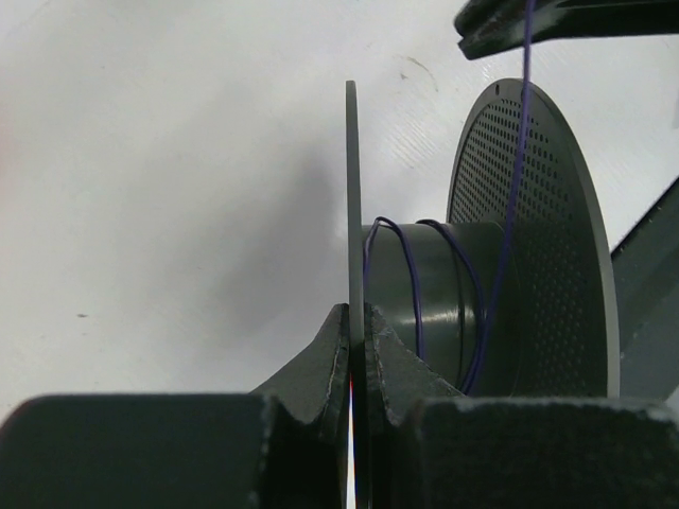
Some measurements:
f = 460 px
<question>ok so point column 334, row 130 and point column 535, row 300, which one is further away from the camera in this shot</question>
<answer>point column 334, row 130</answer>
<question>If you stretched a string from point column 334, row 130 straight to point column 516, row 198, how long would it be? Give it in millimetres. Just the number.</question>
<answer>225</answer>
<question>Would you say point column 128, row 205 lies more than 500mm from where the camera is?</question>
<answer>no</answer>
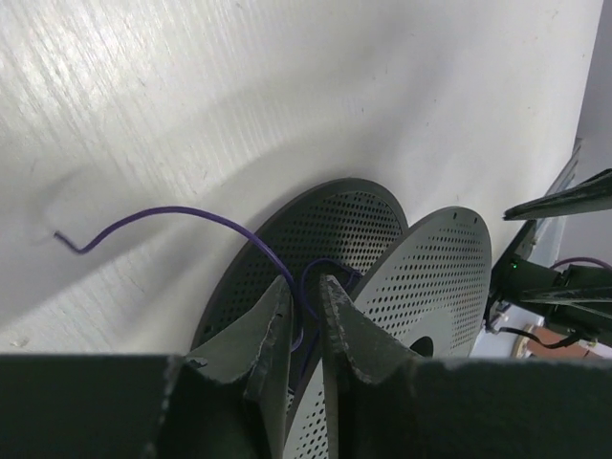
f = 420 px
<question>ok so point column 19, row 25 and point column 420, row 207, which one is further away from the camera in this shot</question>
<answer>point column 420, row 207</answer>
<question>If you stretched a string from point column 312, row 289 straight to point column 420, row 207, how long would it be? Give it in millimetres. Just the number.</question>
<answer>127</answer>
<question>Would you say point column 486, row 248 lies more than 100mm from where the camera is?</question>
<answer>yes</answer>
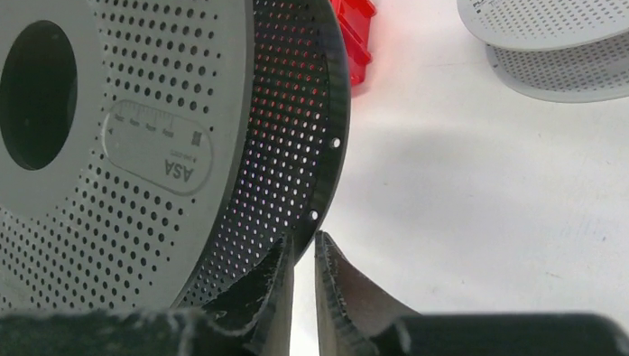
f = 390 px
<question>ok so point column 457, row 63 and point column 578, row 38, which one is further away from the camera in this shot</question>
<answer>point column 457, row 63</answer>
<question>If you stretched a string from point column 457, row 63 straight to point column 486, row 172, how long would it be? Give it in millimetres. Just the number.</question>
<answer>135</answer>
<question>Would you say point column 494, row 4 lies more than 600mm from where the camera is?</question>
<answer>no</answer>
